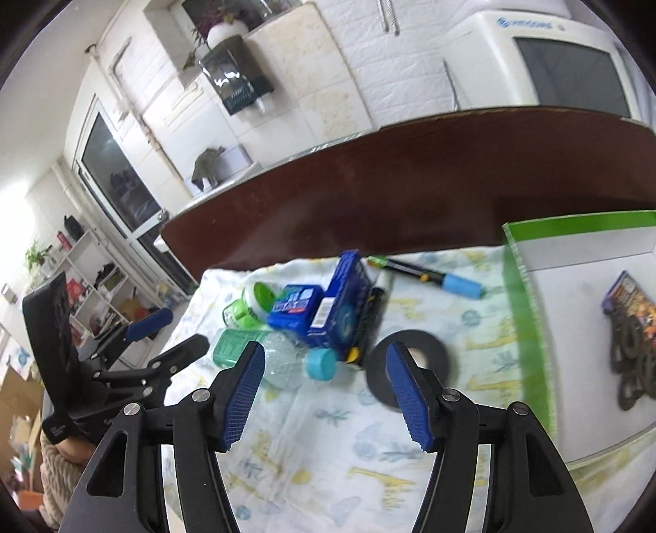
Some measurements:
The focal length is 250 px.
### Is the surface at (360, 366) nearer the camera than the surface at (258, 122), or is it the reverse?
the surface at (360, 366)

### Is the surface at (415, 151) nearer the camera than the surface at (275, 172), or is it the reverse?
the surface at (415, 151)

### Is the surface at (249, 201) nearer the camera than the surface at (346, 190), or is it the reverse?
the surface at (346, 190)

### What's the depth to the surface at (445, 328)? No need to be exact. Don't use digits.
twenty-three centimetres

